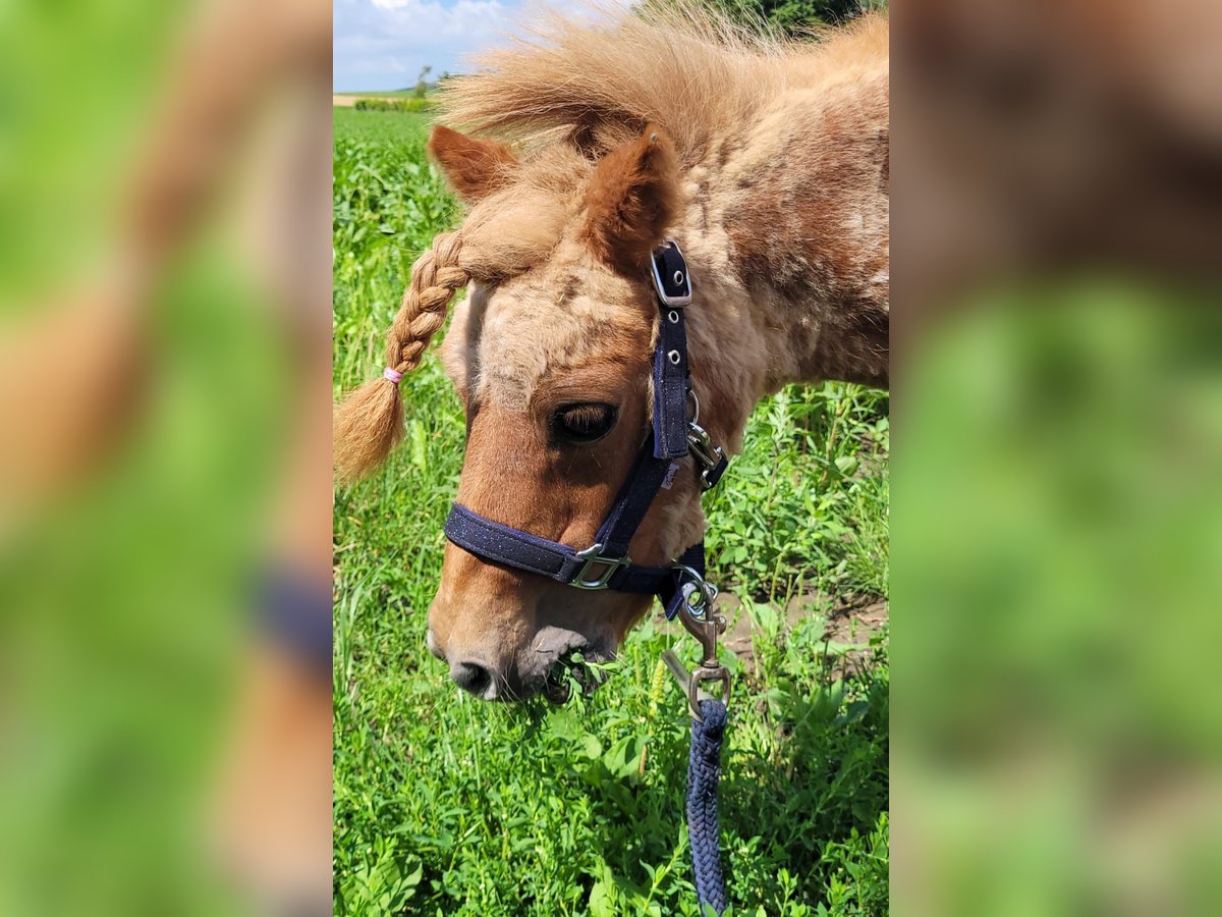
### How much does the metal clip located at column 704, row 635 measure along its longest side in centimeters?
9.9 cm

### distance camera the halter cheek strap located at column 633, row 490
In centimeters, please.
89.5 cm

### How far does the camera sit from the metal clip located at column 704, row 635 in centimeters?
85.9 cm

